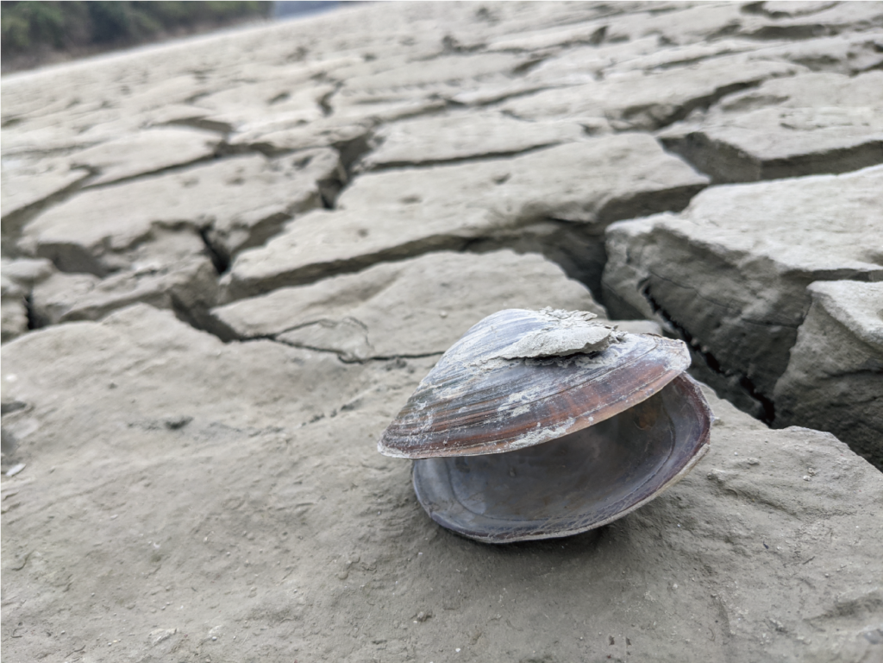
[request] How much does the mussel shell @ (523, 391) measure along its longest side? Reply in plain English.
[reply] 86 millimetres.
[request] Which of these is closer to the viewer: the mussel shell @ (523, 391) or the raised rock slab @ (477, 212)? Reply in plain English.
[reply] The nearer one is the mussel shell.
